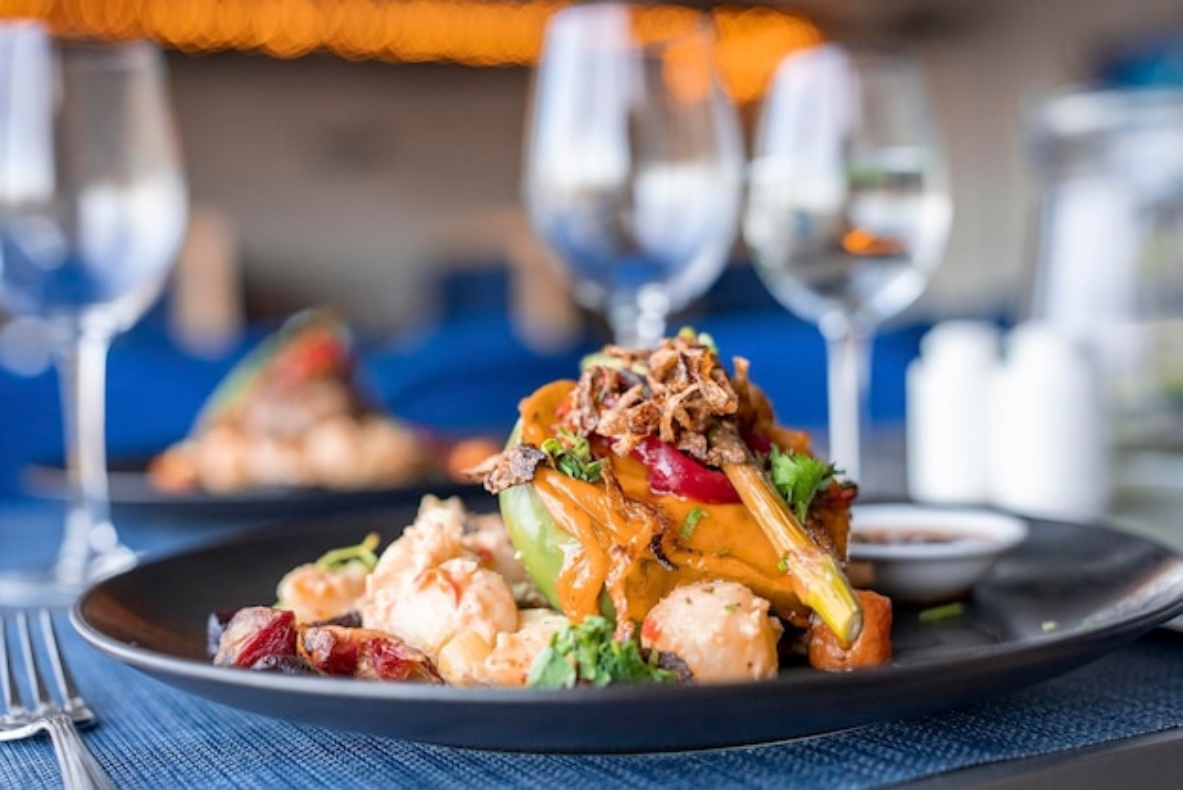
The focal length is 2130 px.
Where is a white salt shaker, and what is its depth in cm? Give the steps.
Pixel: (1047, 428)
Endpoints: (1038, 324), (1057, 516)
Span in the image = sqrt((1057 - 1038)^2 + (516 - 324)^2) = 193 px
Actual span: about 7.6 cm
Distance = focal length * actual span / span in the image = 2130 * 7.6 / 193 = 83.9 cm
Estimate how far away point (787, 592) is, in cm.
58.1
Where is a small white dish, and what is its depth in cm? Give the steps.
Pixel: (926, 549)
Endpoints: (849, 554), (1025, 537)
Span in the image = sqrt((1025 - 849)^2 + (554 - 537)^2) = 177 px
Actual span: about 5.4 cm
Distance = focal length * actual span / span in the image = 2130 * 5.4 / 177 = 65.0 cm
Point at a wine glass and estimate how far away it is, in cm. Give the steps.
Pixel: (845, 210)
Endpoints: (845, 48), (853, 479)
Span in the image = sqrt((853 - 845)^2 + (479 - 48)^2) = 431 px
Actual span: about 17.1 cm
Distance = focal length * actual span / span in the image = 2130 * 17.1 / 431 = 84.5 cm
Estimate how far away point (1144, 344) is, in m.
1.00
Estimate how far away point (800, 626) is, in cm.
58.6
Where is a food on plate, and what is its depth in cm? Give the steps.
Pixel: (609, 547)
Endpoints: (235, 615), (853, 496)
Span in the image = sqrt((853 - 235)^2 + (615 - 496)^2) = 629 px
Actual span: about 17.5 cm
Distance = focal length * actual span / span in the image = 2130 * 17.5 / 629 = 59.3 cm
